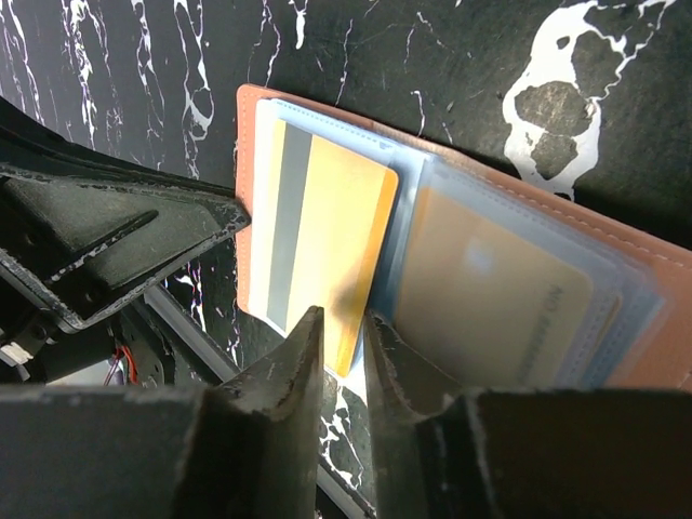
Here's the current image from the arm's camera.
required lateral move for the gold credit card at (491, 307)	right
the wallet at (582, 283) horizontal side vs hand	right
